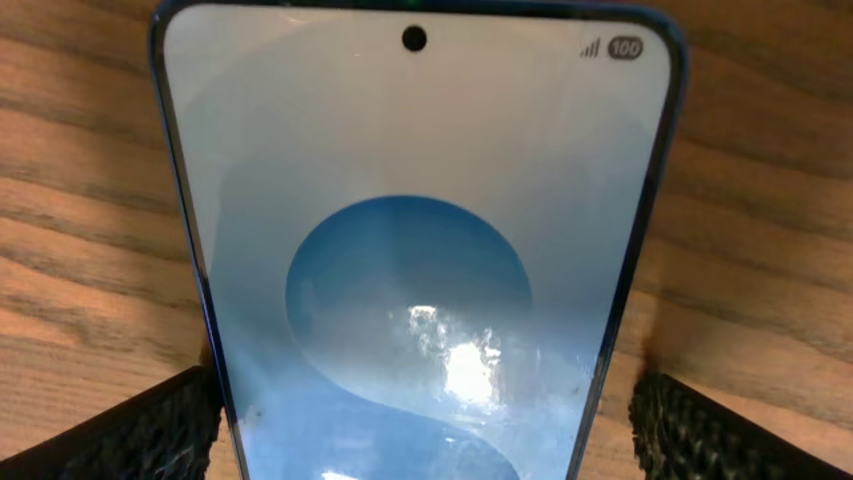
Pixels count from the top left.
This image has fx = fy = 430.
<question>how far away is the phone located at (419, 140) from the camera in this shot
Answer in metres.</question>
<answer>0.068 m.</answer>
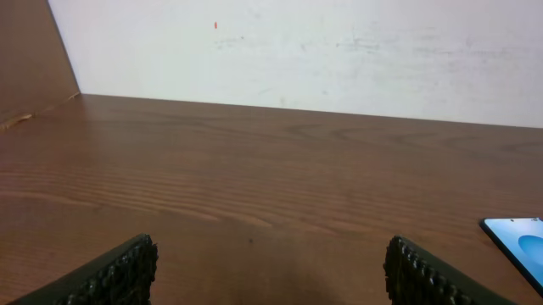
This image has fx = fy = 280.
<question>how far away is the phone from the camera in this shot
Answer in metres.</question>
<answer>0.309 m.</answer>
